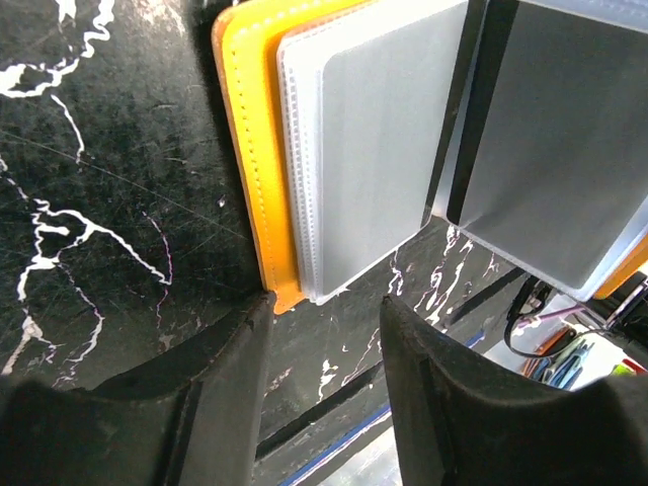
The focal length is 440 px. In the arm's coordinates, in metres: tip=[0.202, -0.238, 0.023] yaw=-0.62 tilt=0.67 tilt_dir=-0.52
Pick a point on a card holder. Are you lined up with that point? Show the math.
Card holder: at (617, 93)
Spot straight below the gripper: (323, 299)
Offset right in the picture: about 0.057 m
Offset up in the picture: about 0.073 m
Picture right, in the arm's axes = (cos(yaw), sin(yaw)) = (cos(-0.62), sin(-0.62)) = (0.814, -0.581)
Picture up, in the arm's axes = (-sin(yaw), cos(yaw)) = (0.581, 0.814)
Move = offset right * picture right + offset up * picture up = 0.057 * (0.814, -0.581) + 0.073 * (0.581, 0.814) = (0.089, 0.026) m
Goal = tip + move = (0.202, -0.238) + (0.089, 0.026) = (0.291, -0.212) m
Distance to move = sqrt(0.089^2 + 0.026^2) = 0.093 m
Lined up (within 0.02 m)? 0.093 >= 0.02, so no
